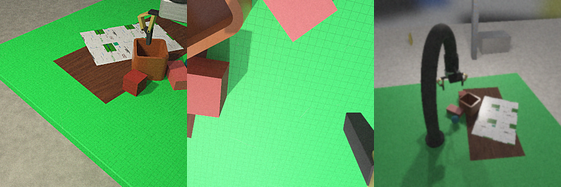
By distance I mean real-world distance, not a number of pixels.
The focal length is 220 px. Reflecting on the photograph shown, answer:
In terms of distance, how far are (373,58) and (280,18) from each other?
118 millimetres

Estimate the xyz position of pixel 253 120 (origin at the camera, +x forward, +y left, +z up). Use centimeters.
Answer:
(28.2, 3.4, -3.4)

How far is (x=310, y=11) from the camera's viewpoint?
0.633 ft

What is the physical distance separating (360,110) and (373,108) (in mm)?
16

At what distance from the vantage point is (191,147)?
0.986 ft

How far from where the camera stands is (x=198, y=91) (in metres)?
0.211

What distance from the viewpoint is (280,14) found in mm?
193

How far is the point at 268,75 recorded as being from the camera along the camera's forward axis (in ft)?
0.833

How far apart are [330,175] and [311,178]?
29 millimetres

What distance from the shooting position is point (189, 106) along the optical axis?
218mm

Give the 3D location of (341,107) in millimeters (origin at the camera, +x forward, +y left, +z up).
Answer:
(277, -74, -18)

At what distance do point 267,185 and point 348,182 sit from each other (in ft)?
0.403

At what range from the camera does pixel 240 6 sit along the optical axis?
0.151 metres

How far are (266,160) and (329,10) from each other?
21.4cm

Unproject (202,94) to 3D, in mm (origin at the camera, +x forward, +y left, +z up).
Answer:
(212, 75, -1)

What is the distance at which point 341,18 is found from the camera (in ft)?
0.743

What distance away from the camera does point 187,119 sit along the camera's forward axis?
0.912 feet
